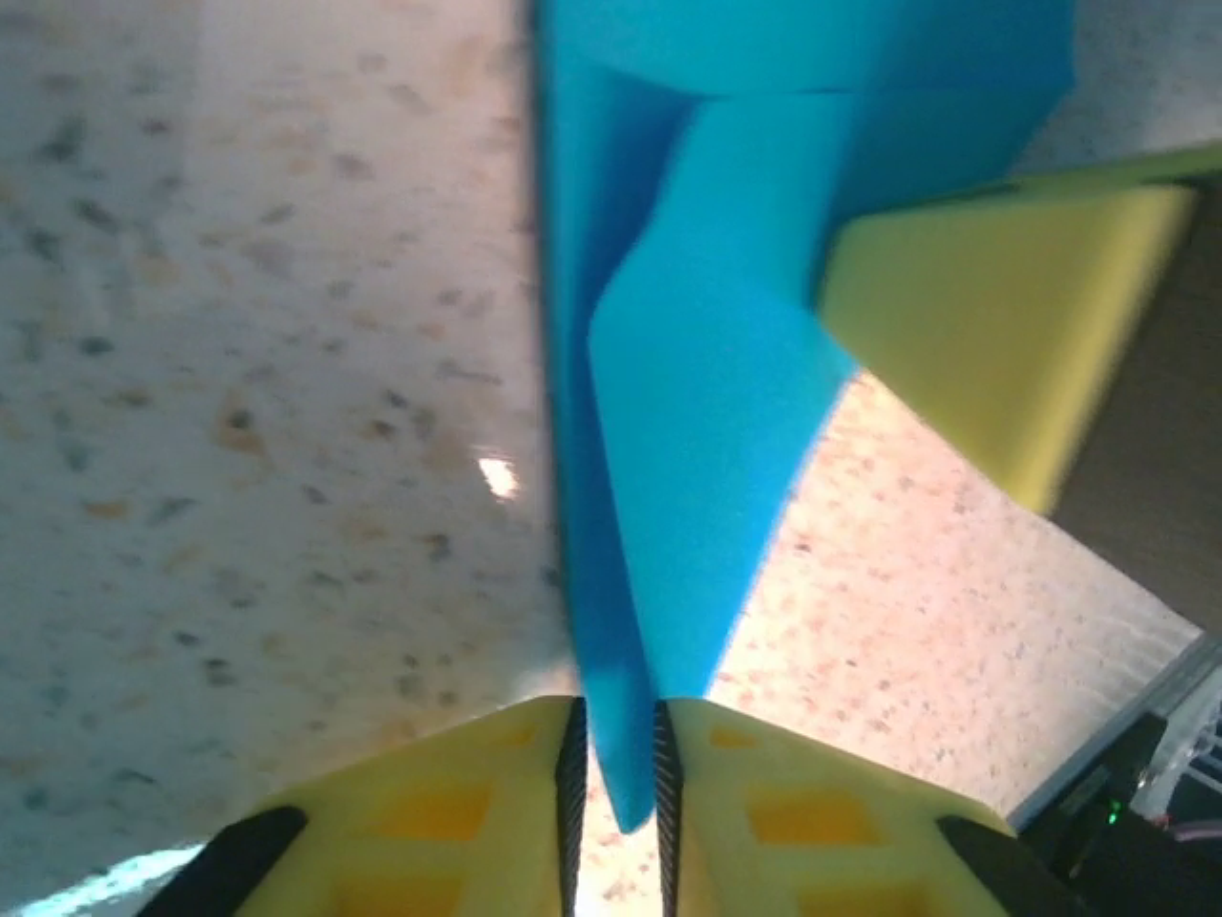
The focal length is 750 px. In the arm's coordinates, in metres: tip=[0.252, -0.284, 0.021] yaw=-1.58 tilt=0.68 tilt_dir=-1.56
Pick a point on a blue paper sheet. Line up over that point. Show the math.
Blue paper sheet: at (718, 132)
Spot straight below the gripper: (569, 681)
Offset right in the image ≈ 0.022 m
Offset up in the image ≈ 0.068 m
Image right, in the arm's axes = (cos(yaw), sin(yaw)) = (cos(-1.58), sin(-1.58)) = (-0.009, -1.000)
Image up, in the arm's axes = (-sin(yaw), cos(yaw)) = (1.000, -0.009)
Move = offset right · image right + offset up · image up = 0.022 · (-0.009, -1.000) + 0.068 · (1.000, -0.009) = (0.068, -0.023) m
Goal = tip + move = (0.252, -0.284) + (0.068, -0.023) = (0.320, -0.307) m
Length of the move = √(0.068² + (-0.023)²) = 0.072 m
Lined up before the move (within 0.02 m)? 0.072 ≥ 0.02, so no
